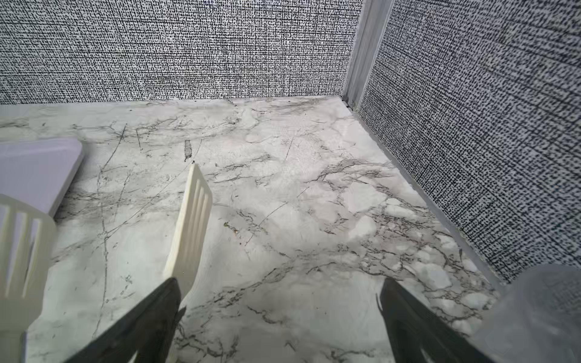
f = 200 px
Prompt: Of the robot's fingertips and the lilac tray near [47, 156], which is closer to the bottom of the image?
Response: The robot's fingertips.

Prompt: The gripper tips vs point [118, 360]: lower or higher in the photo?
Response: Higher.

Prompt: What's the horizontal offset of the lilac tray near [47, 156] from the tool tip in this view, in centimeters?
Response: Left: 30.2cm.

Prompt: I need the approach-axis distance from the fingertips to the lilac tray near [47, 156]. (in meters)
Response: 0.176m.

